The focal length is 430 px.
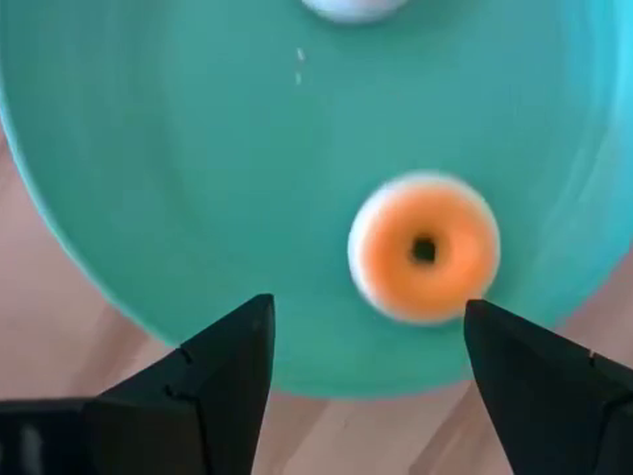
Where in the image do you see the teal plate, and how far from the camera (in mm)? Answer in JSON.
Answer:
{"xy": [111, 158], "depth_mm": 133}

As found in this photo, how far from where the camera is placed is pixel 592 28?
13.1 cm

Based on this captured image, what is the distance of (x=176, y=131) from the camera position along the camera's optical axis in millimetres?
139

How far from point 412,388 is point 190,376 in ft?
0.300

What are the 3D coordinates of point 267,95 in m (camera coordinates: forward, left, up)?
(0.138, 0.016, 0.046)

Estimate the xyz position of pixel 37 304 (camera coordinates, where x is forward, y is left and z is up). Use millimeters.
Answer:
(153, 98, -23)

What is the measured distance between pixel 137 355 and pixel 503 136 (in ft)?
0.493

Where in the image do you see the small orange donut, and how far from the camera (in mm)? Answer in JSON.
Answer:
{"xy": [423, 248], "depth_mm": 139}

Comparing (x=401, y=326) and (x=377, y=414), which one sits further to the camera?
(x=377, y=414)

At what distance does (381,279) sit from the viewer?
134 mm

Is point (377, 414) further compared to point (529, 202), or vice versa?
point (377, 414)

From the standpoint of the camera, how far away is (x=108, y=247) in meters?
0.129

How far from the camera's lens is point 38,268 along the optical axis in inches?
5.95

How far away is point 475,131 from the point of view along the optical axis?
141 millimetres

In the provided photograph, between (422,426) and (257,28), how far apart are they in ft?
0.512

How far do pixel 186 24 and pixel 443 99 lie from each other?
85 mm

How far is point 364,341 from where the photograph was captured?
0.458ft

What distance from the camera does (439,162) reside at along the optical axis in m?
0.142
